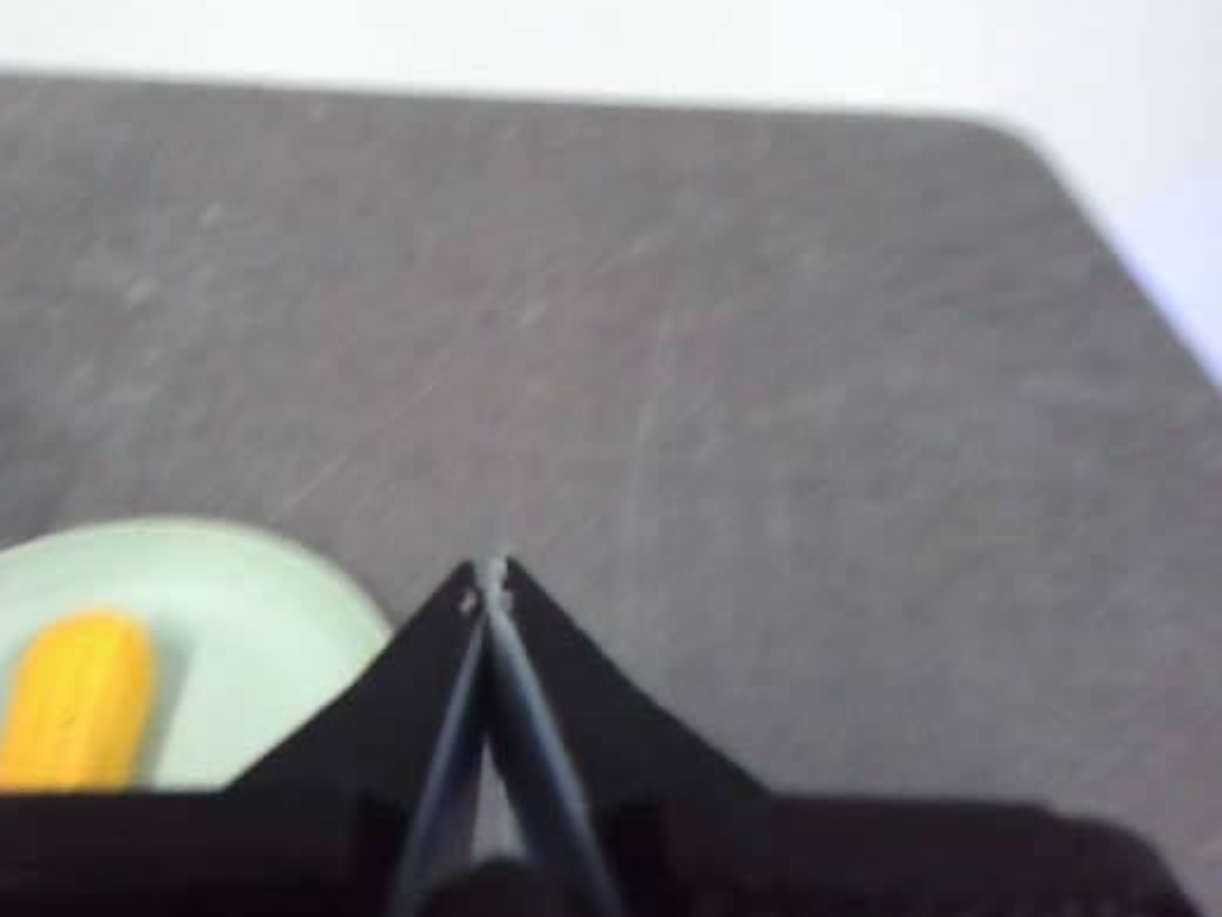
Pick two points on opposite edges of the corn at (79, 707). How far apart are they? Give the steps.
Real size ≈ 4.4 cm
Endpoints: (9, 688), (147, 726)
Apparent size = √((147 - 9)² + (726 - 688)²) = 143 px
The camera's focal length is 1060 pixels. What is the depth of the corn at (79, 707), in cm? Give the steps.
Distance = focal length × real size / apparent size = 1060 × 4.4 / 143 = 32.6 cm
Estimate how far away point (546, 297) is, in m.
0.578
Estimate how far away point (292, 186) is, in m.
0.663
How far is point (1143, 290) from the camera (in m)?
0.608
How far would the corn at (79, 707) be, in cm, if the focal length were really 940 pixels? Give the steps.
Distance = focal length × real size / apparent size = 940 × 4.4 / 143 = 28.9 cm
